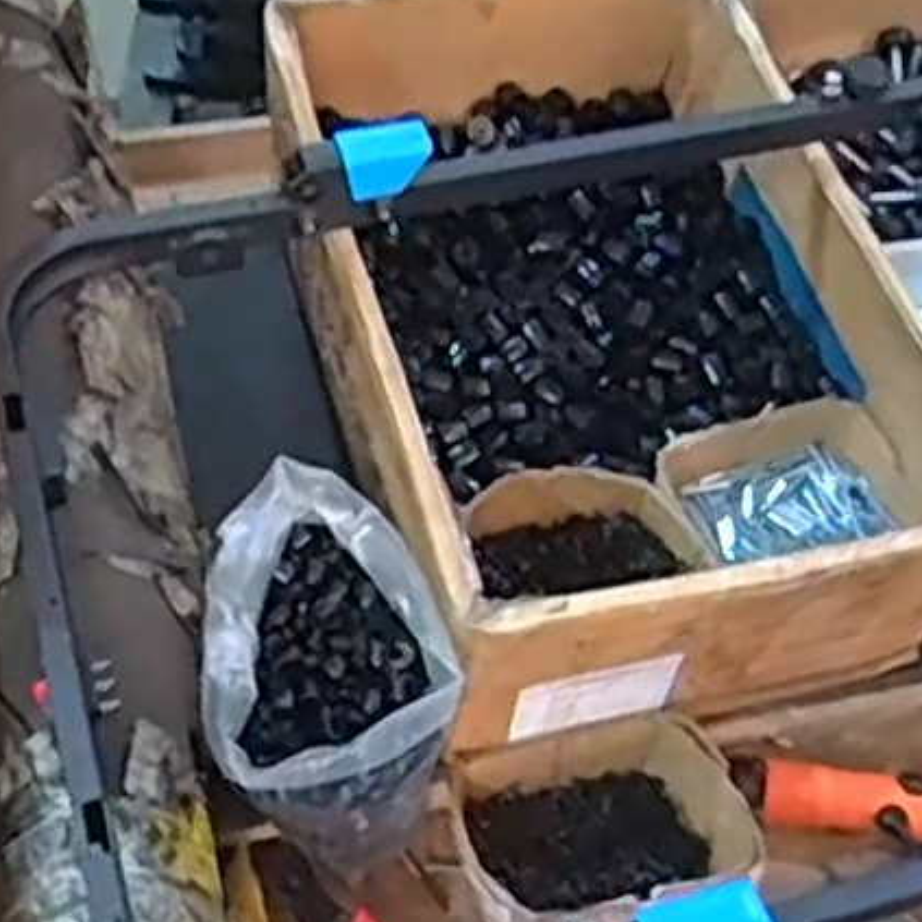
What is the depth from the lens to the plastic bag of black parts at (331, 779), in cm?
80.5
